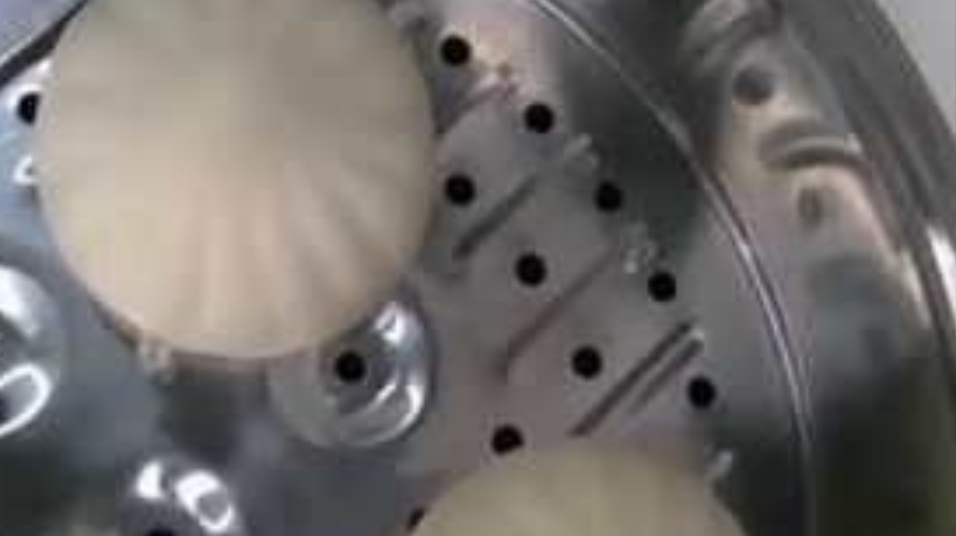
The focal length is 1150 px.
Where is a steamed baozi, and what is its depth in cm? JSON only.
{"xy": [239, 145], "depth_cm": 19.2}
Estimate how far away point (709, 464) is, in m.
0.253
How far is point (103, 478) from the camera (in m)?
0.225
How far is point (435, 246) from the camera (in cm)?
24.5
